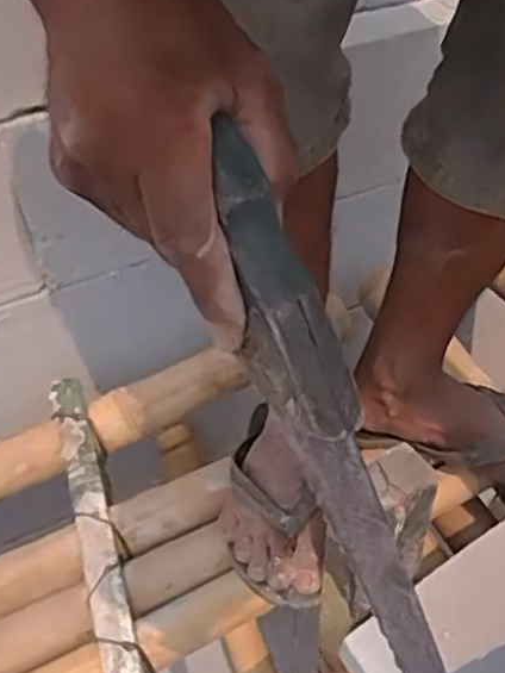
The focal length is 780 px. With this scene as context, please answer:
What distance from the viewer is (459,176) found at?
1.857ft

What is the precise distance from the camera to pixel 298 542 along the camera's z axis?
2.232 feet

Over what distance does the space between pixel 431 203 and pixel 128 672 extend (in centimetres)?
45.4

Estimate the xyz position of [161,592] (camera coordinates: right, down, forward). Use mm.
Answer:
(-80, 239, 725)

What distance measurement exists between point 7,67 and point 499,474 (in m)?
0.60

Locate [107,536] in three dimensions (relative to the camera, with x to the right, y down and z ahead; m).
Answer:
(-0.131, 0.190, 0.744)

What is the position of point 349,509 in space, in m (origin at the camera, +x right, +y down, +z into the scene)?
(0.040, 0.069, 0.304)

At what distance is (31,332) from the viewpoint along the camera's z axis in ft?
3.18

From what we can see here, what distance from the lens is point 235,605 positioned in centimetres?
69.5

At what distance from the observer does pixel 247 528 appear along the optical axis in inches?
27.47

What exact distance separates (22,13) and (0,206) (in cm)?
19.4

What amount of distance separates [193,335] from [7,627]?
0.44m

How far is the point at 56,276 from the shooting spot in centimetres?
93.7

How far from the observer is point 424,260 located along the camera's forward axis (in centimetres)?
63.6

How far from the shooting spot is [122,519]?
0.77 metres

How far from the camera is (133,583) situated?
0.74 meters
